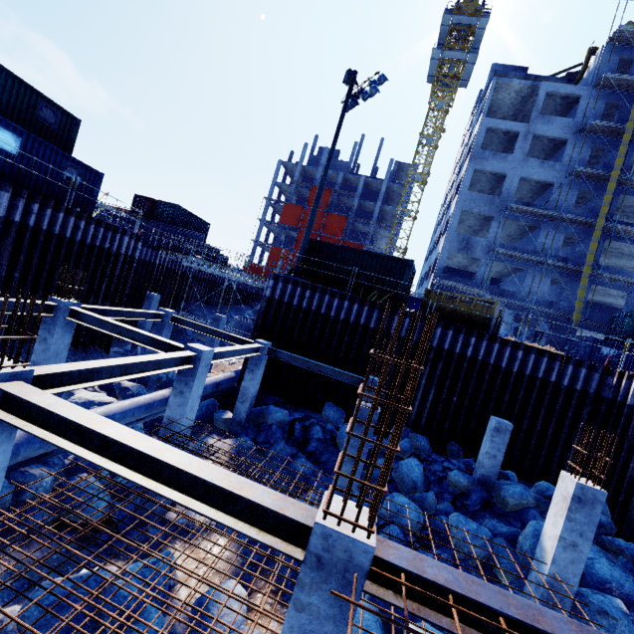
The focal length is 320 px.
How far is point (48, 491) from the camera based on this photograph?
7834 mm

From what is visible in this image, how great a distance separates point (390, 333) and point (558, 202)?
24.6 metres

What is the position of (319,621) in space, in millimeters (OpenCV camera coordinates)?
(29, 2887, 3016)

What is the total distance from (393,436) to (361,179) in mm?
58911

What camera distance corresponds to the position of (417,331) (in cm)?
1490

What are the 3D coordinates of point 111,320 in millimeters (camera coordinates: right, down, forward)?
(-6320, 121, 9831)

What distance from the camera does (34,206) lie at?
1251cm

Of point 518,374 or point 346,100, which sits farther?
point 346,100

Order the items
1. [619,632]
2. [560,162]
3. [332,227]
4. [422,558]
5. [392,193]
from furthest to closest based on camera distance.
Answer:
1. [392,193]
2. [332,227]
3. [560,162]
4. [619,632]
5. [422,558]

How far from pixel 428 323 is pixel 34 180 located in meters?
18.9

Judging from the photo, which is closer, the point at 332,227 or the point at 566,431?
the point at 566,431

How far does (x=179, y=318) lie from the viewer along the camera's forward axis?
14.9 m

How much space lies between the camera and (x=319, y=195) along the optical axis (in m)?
16.9

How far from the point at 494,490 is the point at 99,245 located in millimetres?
20383

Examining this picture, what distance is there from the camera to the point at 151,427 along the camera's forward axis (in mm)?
13576

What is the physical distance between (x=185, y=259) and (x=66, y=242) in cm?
1238

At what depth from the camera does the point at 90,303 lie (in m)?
16.0

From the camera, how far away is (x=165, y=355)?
776 centimetres

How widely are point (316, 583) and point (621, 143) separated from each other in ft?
121

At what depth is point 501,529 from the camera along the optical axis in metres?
9.93

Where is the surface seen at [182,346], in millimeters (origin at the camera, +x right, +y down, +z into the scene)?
(-3878, 860, 9201)

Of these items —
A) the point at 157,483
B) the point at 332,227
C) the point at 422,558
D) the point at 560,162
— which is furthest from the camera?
the point at 332,227

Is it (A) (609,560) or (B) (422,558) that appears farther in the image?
(A) (609,560)
